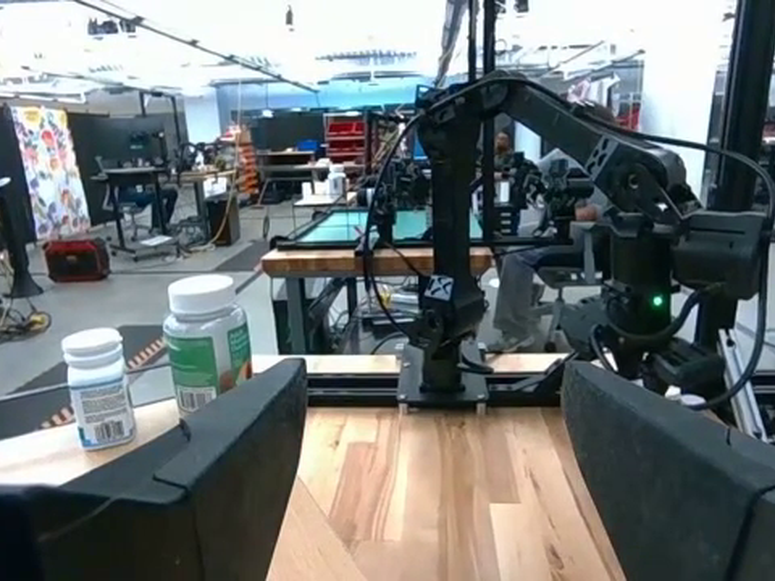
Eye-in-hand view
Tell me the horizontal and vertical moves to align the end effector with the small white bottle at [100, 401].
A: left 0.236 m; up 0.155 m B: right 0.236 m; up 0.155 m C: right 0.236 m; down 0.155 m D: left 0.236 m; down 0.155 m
D: left 0.236 m; down 0.155 m
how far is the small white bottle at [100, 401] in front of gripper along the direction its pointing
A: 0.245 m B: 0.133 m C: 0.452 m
A: 0.245 m
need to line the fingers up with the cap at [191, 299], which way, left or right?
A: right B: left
B: left
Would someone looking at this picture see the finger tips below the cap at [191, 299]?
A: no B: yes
B: yes
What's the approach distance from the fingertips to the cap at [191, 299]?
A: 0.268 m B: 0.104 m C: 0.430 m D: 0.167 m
A: 0.268 m
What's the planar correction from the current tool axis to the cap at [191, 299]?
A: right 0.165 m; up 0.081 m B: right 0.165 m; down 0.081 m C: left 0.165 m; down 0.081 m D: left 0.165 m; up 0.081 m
C: left 0.165 m; down 0.081 m
